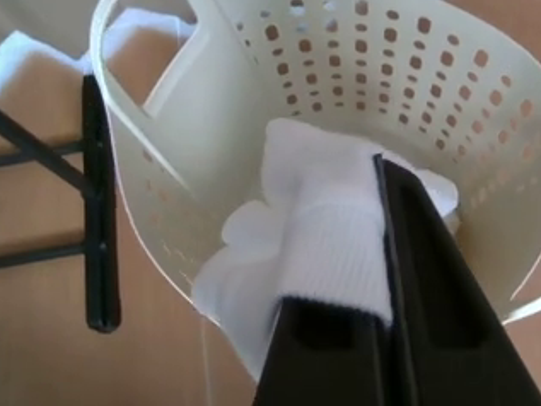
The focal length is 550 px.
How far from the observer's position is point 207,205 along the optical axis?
700mm

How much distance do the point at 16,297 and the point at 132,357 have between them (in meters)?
0.203

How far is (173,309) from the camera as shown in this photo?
2.637 feet

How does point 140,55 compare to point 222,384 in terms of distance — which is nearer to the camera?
point 222,384

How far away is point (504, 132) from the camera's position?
0.580m

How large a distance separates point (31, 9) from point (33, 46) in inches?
6.92

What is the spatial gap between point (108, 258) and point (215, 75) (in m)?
0.336

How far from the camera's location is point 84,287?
2.659 feet

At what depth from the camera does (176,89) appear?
60.0 cm

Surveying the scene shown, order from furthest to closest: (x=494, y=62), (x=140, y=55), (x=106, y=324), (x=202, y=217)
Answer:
(x=140, y=55)
(x=106, y=324)
(x=202, y=217)
(x=494, y=62)

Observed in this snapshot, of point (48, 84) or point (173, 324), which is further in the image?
point (48, 84)

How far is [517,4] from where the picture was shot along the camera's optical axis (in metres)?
0.887

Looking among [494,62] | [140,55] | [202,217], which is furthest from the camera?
[140,55]

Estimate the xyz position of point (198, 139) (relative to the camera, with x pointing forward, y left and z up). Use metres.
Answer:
(0.662, 0.081, 0.075)

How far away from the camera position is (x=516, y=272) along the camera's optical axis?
490 mm

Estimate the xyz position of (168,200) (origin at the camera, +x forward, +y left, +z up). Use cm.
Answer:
(59.3, 10.4, 0.3)

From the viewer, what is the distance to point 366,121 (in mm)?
788

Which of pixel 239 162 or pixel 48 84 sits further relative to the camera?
pixel 48 84

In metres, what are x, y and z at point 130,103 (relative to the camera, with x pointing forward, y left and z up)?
(0.539, 0.130, 0.094)

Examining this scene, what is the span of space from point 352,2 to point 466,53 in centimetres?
13.3

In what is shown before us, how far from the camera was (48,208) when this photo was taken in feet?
2.908

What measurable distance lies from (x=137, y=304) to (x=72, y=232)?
0.508ft

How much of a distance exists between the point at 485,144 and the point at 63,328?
0.627m
